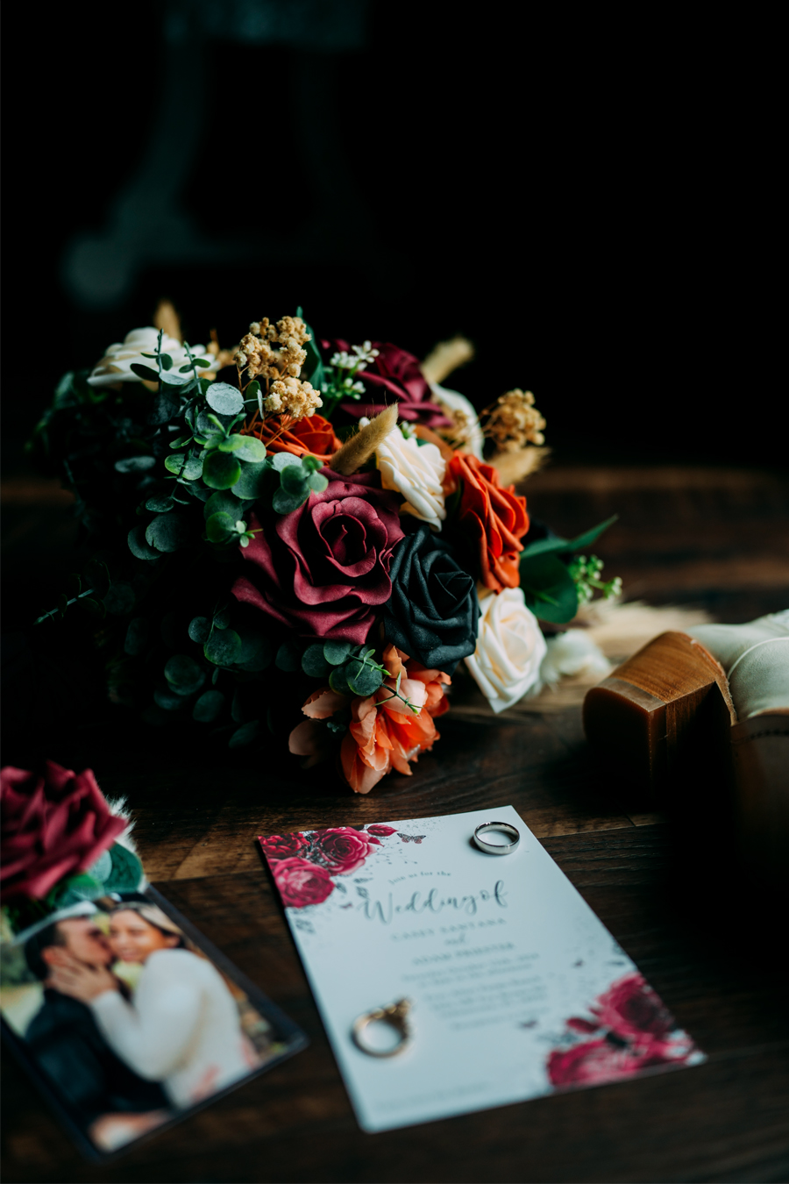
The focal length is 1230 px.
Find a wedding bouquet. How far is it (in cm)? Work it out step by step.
Position in the image: (308, 541)
Edges: (33, 446), (558, 622)
Size in the image = sqrt((558 - 33)^2 + (622 - 446)^2) = 554 px
Physical size ≈ 27.4 cm
Depth = focal length * physical size / size in the image = 1230 * 27.4 / 554 = 60.8 cm
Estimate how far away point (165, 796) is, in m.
0.615
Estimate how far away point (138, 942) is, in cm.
48.9
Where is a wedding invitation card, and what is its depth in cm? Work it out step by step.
Position in the image: (463, 970)
Edges: (260, 842), (697, 1062)
Size in the image = sqrt((697 - 260)^2 + (1062 - 842)^2) = 489 px
Physical size ≈ 19.9 cm
Depth = focal length * physical size / size in the image = 1230 * 19.9 / 489 = 50.1 cm
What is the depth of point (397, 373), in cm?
68.6
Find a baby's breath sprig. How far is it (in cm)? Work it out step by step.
Position in the image: (347, 374)
Edges: (324, 413), (366, 341)
Size in the image = sqrt((366 - 324)^2 + (413 - 341)^2) = 83 px
Physical size ≈ 4.5 cm
Depth = focal length * physical size / size in the image = 1230 * 4.5 / 83 = 66.7 cm
